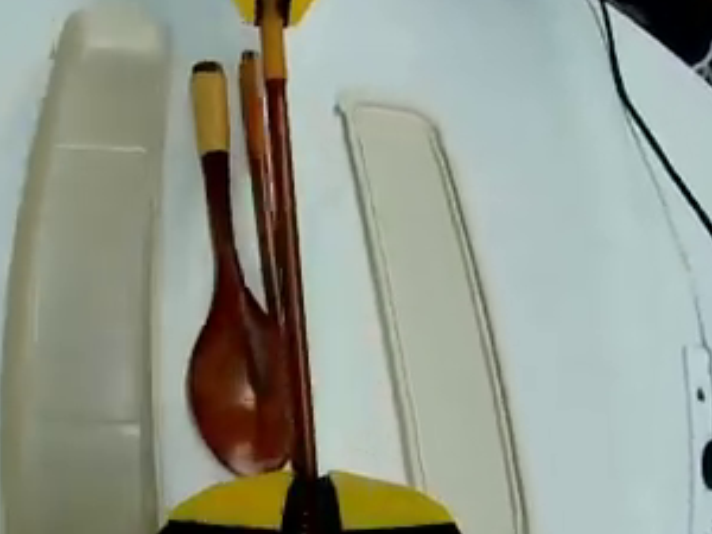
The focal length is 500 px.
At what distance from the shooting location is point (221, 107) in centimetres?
20.7

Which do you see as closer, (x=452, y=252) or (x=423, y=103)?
(x=452, y=252)

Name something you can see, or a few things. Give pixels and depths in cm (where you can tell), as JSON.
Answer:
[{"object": "lid", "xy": [437, 321], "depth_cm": 21.9}, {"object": "wooden spoon", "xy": [231, 321], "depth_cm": 17.3}, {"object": "chopstick", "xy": [285, 250]}]

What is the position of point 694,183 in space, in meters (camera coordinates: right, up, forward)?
(0.334, 0.077, 0.405)

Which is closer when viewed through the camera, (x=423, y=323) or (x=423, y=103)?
(x=423, y=323)

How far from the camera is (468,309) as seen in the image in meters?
0.228

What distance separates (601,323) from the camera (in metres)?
0.266

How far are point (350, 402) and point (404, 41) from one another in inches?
8.69

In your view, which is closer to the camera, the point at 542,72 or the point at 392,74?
the point at 392,74

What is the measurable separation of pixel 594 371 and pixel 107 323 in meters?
0.239

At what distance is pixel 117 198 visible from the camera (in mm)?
178

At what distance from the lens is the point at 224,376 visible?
0.534 ft

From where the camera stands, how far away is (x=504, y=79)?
319 millimetres

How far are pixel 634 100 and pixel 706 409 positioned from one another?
28.9cm

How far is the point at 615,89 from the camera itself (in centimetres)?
40.2

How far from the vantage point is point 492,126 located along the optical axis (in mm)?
290

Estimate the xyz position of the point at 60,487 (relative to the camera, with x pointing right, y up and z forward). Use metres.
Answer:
(-0.095, -0.074, 0.132)

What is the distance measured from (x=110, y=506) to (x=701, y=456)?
0.351 meters
